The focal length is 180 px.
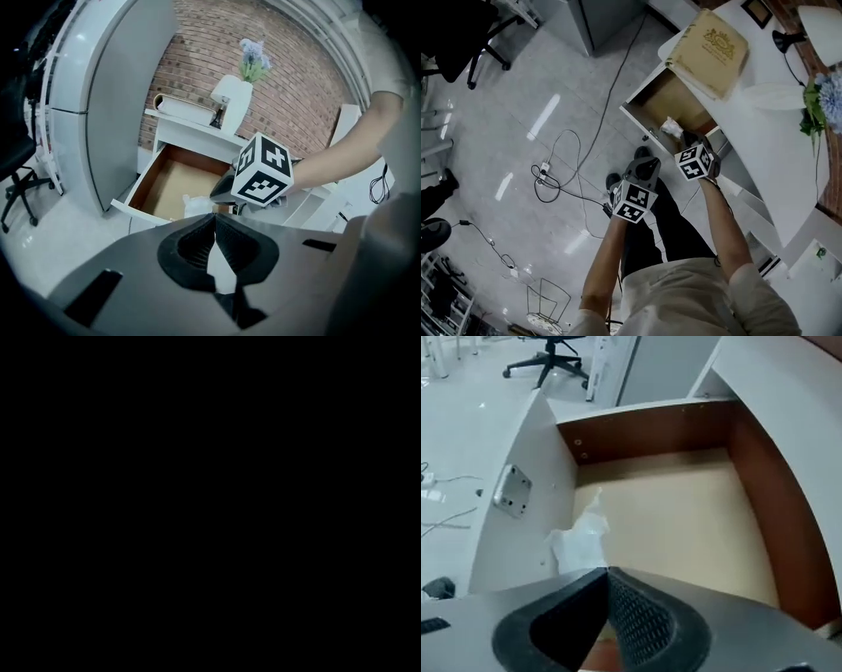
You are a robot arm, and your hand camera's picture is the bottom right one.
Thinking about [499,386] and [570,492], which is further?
[499,386]

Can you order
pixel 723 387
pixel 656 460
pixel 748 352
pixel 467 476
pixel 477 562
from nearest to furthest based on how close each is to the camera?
pixel 477 562 → pixel 748 352 → pixel 723 387 → pixel 656 460 → pixel 467 476

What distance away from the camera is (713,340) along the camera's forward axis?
0.408 m

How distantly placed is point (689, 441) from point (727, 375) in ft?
0.416

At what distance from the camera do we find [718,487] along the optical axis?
0.265m

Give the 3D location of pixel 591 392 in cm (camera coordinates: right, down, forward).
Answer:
(-25.9, -74.3, 102.1)

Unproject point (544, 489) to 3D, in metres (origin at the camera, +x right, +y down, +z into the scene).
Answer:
(-0.101, -0.015, 0.192)

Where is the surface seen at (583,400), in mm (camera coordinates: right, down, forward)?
(-324, -705, 1057)

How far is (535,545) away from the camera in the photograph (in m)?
0.166

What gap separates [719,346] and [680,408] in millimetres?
95

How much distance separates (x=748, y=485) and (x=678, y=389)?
0.519 m

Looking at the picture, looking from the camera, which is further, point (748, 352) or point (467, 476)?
point (467, 476)

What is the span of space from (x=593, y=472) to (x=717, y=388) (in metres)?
0.233

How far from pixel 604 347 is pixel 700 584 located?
44.70 inches

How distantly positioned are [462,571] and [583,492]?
0.691 feet

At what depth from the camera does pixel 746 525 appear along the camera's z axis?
9.31 inches

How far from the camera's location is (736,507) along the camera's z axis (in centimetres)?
24.9

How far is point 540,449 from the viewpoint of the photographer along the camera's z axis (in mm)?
187

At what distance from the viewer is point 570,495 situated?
26.7 centimetres

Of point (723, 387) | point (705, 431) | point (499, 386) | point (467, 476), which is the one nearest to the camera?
point (723, 387)

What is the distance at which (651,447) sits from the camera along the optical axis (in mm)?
286

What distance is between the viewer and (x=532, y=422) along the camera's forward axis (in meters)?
0.170

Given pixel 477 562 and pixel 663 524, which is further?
pixel 663 524
